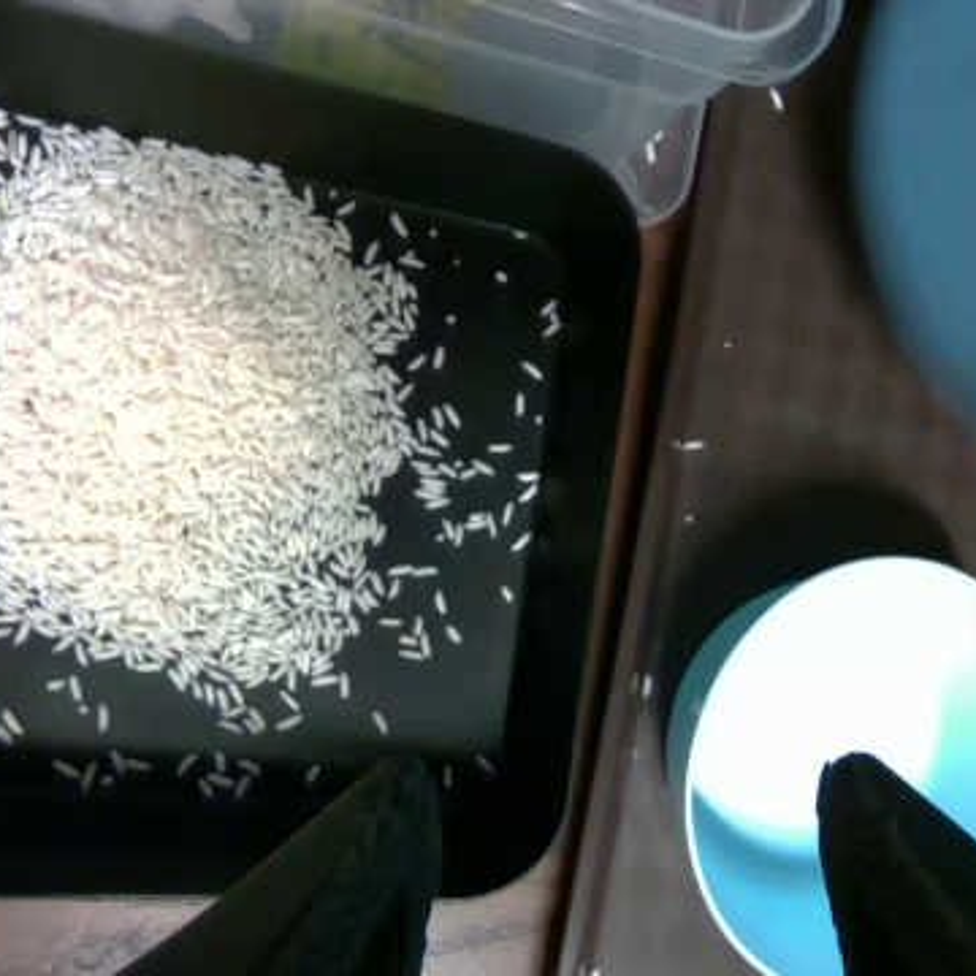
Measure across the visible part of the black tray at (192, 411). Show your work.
Actual span: about 19.1 cm
Edge pixels: (192, 52), (192, 890)
Span in the image = 890 - 52 = 838 px
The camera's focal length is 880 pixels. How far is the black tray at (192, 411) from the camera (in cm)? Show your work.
Depth = focal length * actual span / span in the image = 880 * 19.1 / 838 = 20.1 cm
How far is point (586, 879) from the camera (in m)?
0.26
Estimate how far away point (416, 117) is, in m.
0.21
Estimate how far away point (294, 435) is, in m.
0.24
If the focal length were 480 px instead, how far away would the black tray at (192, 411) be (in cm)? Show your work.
Depth = focal length * actual span / span in the image = 480 * 19.1 / 838 = 10.9 cm
